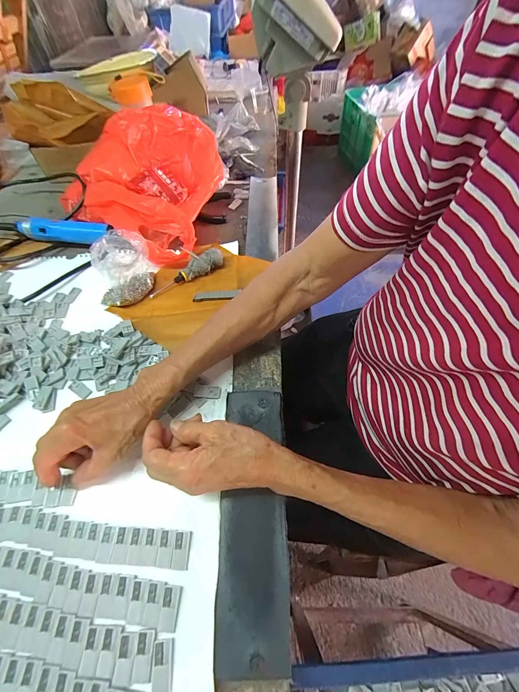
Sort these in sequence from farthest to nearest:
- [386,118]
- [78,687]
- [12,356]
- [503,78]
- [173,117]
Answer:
[386,118] > [173,117] > [12,356] > [78,687] > [503,78]

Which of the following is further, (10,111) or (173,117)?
(10,111)

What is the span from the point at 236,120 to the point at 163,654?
0.935 meters

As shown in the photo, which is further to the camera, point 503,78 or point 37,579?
point 37,579

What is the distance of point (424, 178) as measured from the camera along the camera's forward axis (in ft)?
0.657

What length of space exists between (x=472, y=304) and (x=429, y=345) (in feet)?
0.158

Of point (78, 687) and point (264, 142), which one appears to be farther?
point (264, 142)

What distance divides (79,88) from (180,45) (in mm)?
786

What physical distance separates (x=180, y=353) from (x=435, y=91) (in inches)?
10.87

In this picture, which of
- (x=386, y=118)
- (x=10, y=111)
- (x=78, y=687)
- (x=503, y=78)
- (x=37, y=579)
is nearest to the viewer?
(x=503, y=78)

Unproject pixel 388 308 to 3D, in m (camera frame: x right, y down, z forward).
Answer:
(0.128, -0.037, 0.284)

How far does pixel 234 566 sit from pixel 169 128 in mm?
649

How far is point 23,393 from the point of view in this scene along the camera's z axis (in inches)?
13.37

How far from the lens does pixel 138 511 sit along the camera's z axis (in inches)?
10.45

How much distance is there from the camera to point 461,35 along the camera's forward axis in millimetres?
171

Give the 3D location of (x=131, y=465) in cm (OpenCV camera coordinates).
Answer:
(-12.8, 11.9, 28.8)

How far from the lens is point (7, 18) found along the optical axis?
1.210 meters

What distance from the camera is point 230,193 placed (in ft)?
1.856

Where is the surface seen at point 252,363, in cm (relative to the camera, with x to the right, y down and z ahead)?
(-0.9, 2.2, 34.9)

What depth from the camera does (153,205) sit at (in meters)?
0.482

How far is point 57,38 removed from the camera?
1.401 metres

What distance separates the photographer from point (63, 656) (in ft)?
0.700

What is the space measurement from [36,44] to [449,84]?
207.1 centimetres
